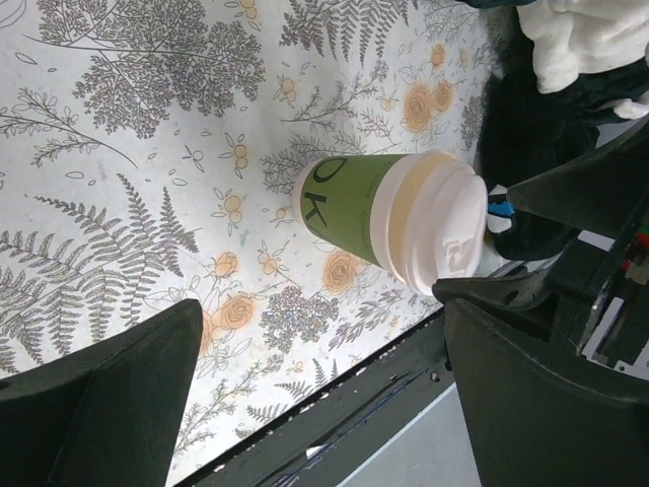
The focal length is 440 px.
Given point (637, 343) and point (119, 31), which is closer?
point (637, 343)

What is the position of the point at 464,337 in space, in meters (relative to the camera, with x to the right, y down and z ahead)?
(0.042, 0.028, 0.128)

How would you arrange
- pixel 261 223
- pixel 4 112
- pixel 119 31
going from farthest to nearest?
pixel 261 223 > pixel 119 31 > pixel 4 112

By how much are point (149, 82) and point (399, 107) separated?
22.5 centimetres

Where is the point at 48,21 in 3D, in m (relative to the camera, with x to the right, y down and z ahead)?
(-0.138, -0.110, 0.218)

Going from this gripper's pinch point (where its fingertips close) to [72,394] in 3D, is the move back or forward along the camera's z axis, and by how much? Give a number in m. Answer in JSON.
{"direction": "back", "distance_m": 0.075}

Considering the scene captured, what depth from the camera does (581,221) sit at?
0.25m

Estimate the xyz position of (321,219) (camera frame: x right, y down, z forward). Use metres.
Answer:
(-0.002, -0.017, 0.311)

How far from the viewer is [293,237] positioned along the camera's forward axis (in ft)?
1.15

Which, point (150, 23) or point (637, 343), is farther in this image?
point (150, 23)

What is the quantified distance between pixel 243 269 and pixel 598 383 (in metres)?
0.28

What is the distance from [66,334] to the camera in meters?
0.26

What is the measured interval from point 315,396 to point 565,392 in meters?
0.36

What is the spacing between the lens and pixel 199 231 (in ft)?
0.97

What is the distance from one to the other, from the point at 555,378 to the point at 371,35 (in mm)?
342

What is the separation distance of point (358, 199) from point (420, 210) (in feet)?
0.14

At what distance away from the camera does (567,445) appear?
7.3 cm

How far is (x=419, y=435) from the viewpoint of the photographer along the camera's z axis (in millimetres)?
552

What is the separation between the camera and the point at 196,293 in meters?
0.30

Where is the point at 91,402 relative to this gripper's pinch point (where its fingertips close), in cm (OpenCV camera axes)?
(-4.3, 0.9, -6.9)

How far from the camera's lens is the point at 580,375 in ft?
0.26

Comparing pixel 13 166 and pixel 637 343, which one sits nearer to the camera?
pixel 637 343

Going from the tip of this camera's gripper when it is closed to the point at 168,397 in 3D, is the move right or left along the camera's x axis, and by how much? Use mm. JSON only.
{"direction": "left", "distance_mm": 42}

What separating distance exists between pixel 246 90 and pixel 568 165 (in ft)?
0.67

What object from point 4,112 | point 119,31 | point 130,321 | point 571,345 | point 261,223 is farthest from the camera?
point 261,223

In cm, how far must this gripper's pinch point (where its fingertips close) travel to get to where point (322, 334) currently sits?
25.7

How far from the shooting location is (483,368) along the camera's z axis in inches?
4.42
